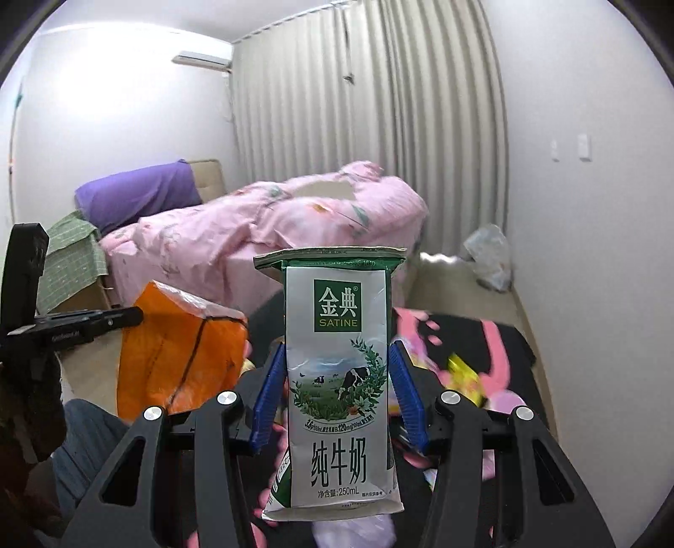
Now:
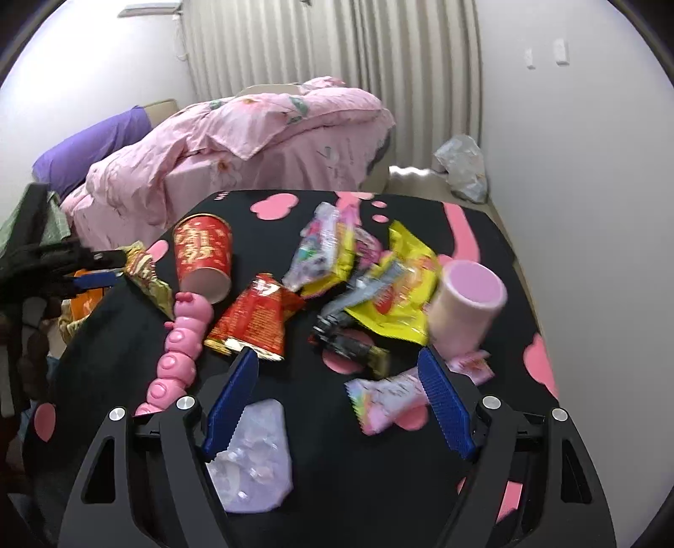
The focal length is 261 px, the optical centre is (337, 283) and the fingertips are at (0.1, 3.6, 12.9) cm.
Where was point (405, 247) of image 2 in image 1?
[461, 375]
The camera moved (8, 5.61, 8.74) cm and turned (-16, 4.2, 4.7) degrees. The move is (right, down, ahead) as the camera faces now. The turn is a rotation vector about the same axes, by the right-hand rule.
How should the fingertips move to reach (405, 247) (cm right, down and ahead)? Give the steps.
Match in image 1: (461, 375)
Lens distortion: too large to triangulate
Depth ≈ 25.9 cm
Right of the camera ≈ 7.0 cm
Down from the camera ≈ -3.7 cm
Offset = (right, down, depth) - fingertips = (7.0, -3.7, 25.9) - (0.1, 3.6, 12.9) = (6.9, -7.3, 13.0) cm
Would closing now pinch that exact spot? no
